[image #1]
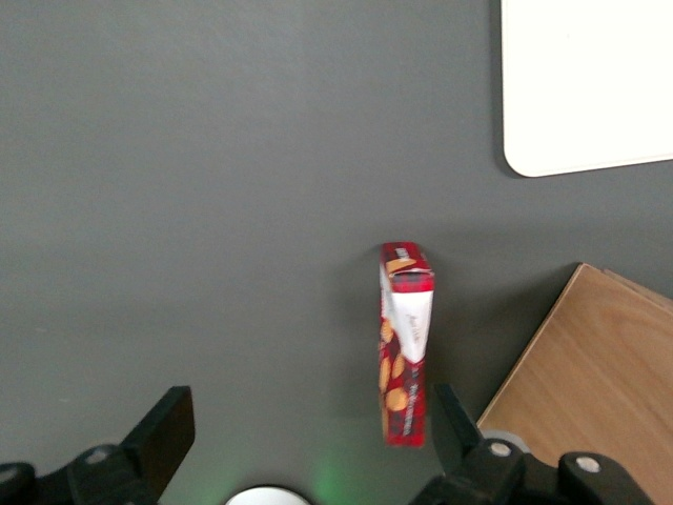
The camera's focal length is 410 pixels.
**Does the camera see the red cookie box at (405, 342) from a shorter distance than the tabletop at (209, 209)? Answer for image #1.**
Yes.

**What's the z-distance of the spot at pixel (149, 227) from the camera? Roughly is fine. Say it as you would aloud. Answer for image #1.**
Four hundred eighty-seven millimetres.

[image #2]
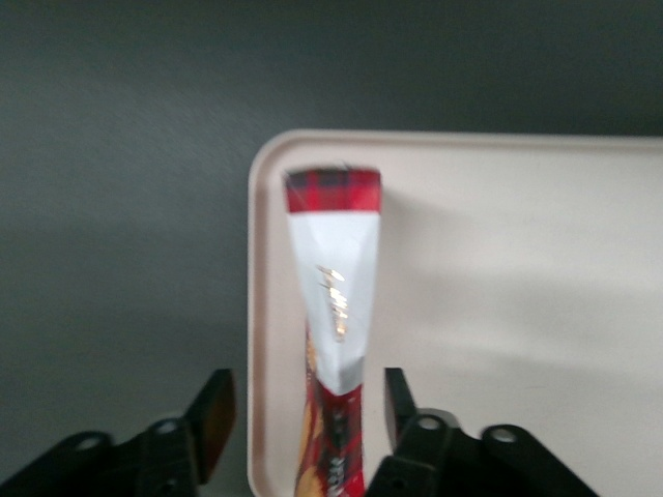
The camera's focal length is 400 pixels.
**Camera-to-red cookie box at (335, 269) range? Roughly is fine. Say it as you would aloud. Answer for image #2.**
One hundred fifty-three millimetres.

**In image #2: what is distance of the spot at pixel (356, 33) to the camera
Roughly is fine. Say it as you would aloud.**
Two hundred fifty-eight millimetres.

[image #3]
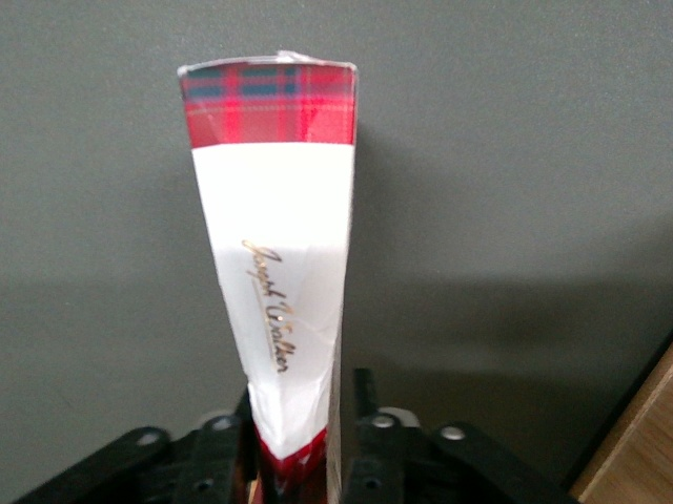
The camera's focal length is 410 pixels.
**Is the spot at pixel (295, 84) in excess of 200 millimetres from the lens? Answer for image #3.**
No.

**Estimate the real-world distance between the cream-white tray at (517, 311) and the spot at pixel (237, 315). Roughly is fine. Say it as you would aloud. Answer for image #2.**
One hundred ninety-one millimetres.

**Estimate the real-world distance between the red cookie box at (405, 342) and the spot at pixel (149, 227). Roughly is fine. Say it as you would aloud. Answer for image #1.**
Three hundred twenty-seven millimetres.

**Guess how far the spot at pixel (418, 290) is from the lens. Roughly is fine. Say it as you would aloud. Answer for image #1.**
Three hundred eighty-six millimetres.

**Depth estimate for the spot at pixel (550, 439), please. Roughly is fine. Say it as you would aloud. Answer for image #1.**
Four hundred seventeen millimetres.

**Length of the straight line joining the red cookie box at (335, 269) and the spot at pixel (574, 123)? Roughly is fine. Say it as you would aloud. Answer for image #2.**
Two hundred four millimetres.

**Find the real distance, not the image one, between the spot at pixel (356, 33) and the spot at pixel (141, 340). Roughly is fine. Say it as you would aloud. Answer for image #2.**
Two hundred fifty-eight millimetres.

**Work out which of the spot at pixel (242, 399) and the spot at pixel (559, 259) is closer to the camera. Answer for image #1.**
The spot at pixel (559, 259).

